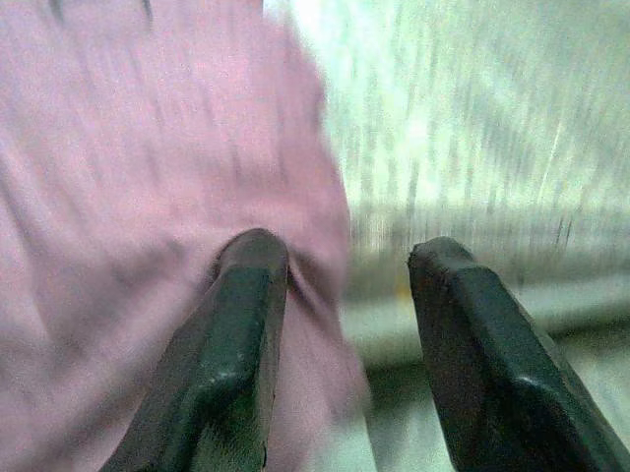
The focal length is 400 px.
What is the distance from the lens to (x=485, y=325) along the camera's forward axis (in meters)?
0.064

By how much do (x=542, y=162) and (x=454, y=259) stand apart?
0.284m

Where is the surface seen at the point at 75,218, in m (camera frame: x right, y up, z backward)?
(-0.060, 0.003, -0.101)

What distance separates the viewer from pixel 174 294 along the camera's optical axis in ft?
0.300

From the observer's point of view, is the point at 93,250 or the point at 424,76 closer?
the point at 93,250

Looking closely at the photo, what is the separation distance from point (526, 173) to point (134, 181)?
282 millimetres

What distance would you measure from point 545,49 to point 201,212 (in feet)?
1.731

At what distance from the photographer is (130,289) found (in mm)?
93

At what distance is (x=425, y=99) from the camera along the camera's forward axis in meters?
0.303

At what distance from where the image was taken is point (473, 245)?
0.790 ft

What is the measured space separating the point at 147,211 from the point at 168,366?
0.057 m

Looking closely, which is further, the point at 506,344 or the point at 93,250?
the point at 93,250

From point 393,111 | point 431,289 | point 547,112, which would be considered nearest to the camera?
point 431,289

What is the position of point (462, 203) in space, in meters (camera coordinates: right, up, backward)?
(0.094, 0.018, -0.253)

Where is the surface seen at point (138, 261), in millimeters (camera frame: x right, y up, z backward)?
(-41, -7, -96)

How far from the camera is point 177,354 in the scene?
62 mm

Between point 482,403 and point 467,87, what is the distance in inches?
13.17

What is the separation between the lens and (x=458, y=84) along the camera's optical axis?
1.111ft

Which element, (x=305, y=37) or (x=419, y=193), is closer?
(x=419, y=193)

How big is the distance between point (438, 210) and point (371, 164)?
0.049 m

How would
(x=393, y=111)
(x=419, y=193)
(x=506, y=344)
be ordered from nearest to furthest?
(x=506, y=344)
(x=419, y=193)
(x=393, y=111)

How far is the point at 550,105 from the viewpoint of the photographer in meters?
0.390

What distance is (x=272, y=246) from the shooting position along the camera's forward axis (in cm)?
9.0
